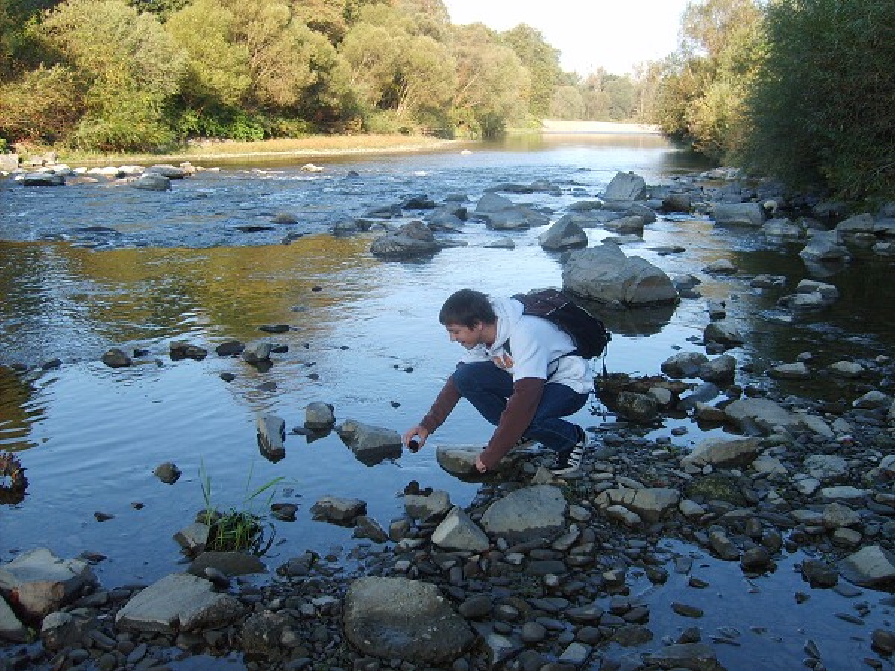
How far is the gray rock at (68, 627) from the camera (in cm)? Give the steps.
Edge pixels: (40, 636), (96, 618)
Physical size ≈ 28.2 cm
Size in the image = √((96 − 40)² + (636 − 618)²) = 59 px
Focal length ≈ 840 px
Depth = focal length × physical size / size in the image = 840 × 28.2 / 59 = 401.5 cm
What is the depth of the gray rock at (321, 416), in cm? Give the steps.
Edge pixels: (304, 417), (335, 417)
Physical size ≈ 25.4 cm
Size in the image = 335 − 304 = 31 px
Depth = focal length × physical size / size in the image = 840 × 25.4 / 31 = 688.3 cm
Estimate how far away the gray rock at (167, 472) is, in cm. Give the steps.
Edge pixels: (158, 464), (176, 481)
Physical size ≈ 17.5 cm
Size in the image = √((176 − 158)² + (481 − 464)²) = 25 px
Depth = focal length × physical size / size in the image = 840 × 17.5 / 25 = 588.0 cm
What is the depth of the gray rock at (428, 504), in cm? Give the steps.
Edge pixels: (404, 511), (452, 503)
Physical size ≈ 30.8 cm
Size in the image = √((452 − 404)² + (511 − 503)²) = 49 px
Depth = focal length × physical size / size in the image = 840 × 30.8 / 49 = 528.0 cm
